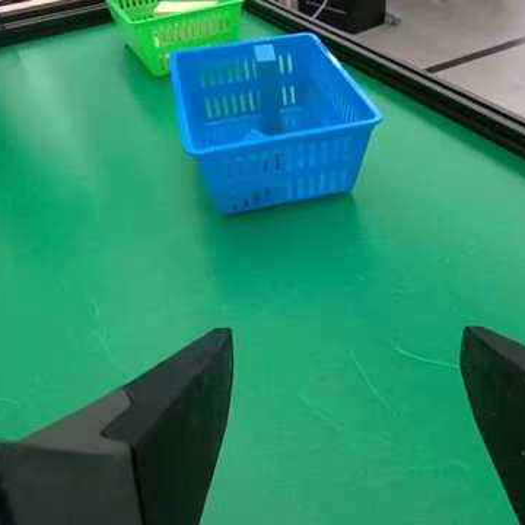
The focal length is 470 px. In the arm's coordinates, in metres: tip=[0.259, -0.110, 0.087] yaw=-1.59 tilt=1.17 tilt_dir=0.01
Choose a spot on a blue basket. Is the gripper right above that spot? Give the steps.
Blue basket: at (279, 117)
Spot straight below the gripper: (342, 501)
Gap right in the picture ≈ -0.030 m
Gap up in the picture ≈ 0.268 m
Picture right, in the arm's axes = (cos(yaw), sin(yaw)) = (cos(-1.59), sin(-1.59)) = (-0.019, -1.000)
Picture up, in the arm's axes = (-sin(yaw), cos(yaw)) = (1.000, -0.019)
Move = gap right × picture right + gap up × picture up = -0.030 × (-0.019, -1.000) + 0.268 × (1.000, -0.019) = (0.269, 0.025) m
Target = tip + move = (0.259, -0.110) + (0.269, 0.025) = (0.528, -0.085) m
Length of the move = √(0.269² + 0.025²) = 0.270 m
Lined up (within 0.02 m)? 0.270 ≥ 0.02, so no
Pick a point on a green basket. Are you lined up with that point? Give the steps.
Green basket: at (199, 28)
Spot straight below the gripper: (342, 501)
Gap right in the picture ≈ -0.107 m
Gap up in the picture ≈ 0.401 m
Picture right, in the arm's axes = (cos(yaw), sin(yaw)) = (cos(-1.59), sin(-1.59)) = (-0.019, -1.000)
Picture up, in the arm's axes = (-sin(yaw), cos(yaw)) = (1.000, -0.019)
Move = gap right × picture right + gap up × picture up = -0.107 × (-0.019, -1.000) + 0.401 × (1.000, -0.019) = (0.403, 0.099) m
Target = tip + move = (0.259, -0.110) + (0.403, 0.099) = (0.662, -0.011) m
Length of the move = √(0.403² + 0.099²) = 0.415 m
Lined up (within 0.02 m)? 0.415 ≥ 0.02, so no
